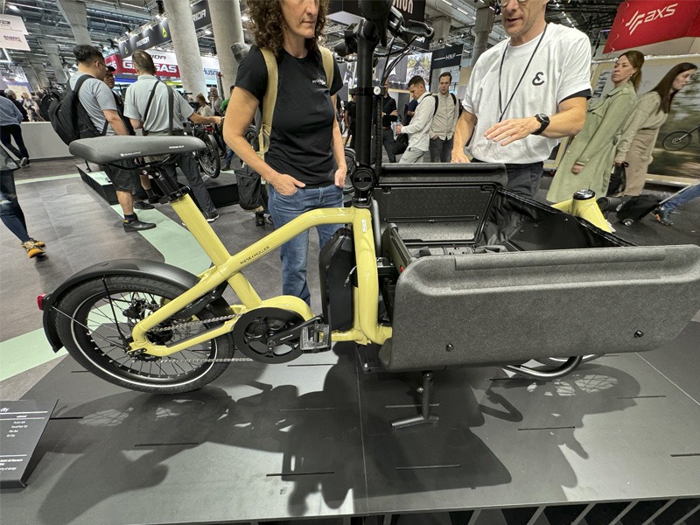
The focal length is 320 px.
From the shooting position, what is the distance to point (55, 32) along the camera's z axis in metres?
16.5

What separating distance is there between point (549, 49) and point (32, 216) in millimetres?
5592

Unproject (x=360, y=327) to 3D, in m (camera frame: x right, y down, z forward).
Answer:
(0.04, 0.26, 1.26)

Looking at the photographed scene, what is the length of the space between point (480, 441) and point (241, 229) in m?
3.19

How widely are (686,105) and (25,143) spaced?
13.7 m

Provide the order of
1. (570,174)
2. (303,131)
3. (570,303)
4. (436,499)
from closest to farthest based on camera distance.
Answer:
1. (570,303)
2. (436,499)
3. (303,131)
4. (570,174)

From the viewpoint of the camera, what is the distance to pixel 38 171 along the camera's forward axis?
22.2 feet

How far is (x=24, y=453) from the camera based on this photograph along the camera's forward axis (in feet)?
3.82

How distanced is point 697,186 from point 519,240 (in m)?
3.51

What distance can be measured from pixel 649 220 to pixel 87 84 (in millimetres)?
6372

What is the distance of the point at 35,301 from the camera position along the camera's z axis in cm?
241

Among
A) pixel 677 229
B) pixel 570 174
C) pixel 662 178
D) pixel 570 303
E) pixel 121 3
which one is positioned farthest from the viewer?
pixel 121 3

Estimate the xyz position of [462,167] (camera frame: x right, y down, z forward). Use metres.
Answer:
(0.56, -0.47, 1.59)

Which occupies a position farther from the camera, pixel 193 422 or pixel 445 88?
pixel 445 88

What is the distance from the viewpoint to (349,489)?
3.81ft

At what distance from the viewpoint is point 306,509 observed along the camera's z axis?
1.11 meters

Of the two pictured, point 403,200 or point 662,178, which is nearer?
point 403,200

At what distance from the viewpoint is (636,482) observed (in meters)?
1.17

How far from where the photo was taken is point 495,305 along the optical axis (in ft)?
2.78

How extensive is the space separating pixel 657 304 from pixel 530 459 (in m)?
0.77

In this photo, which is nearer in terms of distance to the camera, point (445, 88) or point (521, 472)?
point (521, 472)

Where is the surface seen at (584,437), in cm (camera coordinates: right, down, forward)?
(97, 72, 132)

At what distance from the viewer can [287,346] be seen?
1389 mm
